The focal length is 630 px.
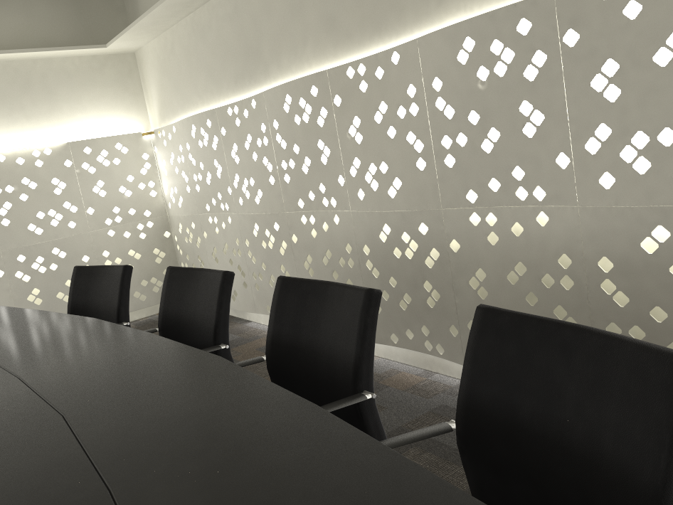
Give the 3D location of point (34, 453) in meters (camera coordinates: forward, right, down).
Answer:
(1.07, -0.51, 0.34)

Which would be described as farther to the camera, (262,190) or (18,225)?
(18,225)

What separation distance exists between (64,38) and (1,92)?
603mm

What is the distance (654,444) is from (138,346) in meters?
1.24

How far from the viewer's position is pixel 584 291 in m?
2.03

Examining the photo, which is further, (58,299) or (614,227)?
(58,299)

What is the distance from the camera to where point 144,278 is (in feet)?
15.7

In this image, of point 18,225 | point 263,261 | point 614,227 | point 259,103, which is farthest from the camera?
point 18,225

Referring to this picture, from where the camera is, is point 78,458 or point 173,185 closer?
point 78,458

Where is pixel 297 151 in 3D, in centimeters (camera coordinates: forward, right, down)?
(332, -21, -54)

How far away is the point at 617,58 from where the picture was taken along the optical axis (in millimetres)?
1770

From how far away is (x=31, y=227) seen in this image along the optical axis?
176 inches

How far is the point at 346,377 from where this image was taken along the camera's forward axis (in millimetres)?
1412

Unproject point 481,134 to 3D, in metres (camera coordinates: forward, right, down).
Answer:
(2.22, 0.51, -0.42)

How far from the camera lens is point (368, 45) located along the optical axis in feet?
8.80

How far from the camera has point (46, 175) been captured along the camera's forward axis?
14.4 feet

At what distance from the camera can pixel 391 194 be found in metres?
2.79

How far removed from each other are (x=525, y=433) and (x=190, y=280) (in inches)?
54.7

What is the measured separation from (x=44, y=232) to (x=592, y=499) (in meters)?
4.25

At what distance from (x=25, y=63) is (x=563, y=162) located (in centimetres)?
388

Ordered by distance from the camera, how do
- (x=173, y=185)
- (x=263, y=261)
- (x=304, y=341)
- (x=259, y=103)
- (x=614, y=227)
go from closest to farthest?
(x=304, y=341), (x=614, y=227), (x=259, y=103), (x=263, y=261), (x=173, y=185)

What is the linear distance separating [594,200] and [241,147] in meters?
2.25

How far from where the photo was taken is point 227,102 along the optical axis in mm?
3819
